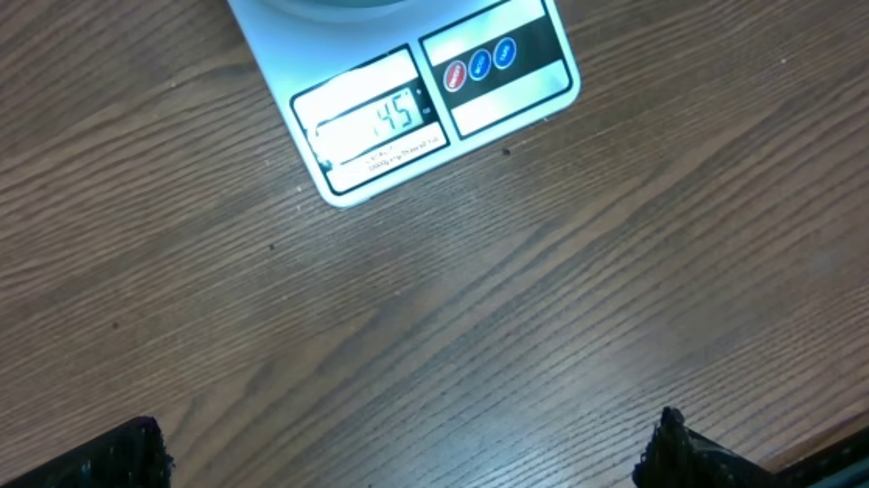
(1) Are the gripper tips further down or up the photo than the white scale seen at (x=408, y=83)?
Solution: down
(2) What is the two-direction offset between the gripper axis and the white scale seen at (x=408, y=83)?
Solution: left 0.3 cm / up 4.4 cm
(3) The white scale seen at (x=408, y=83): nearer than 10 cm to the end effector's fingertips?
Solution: no
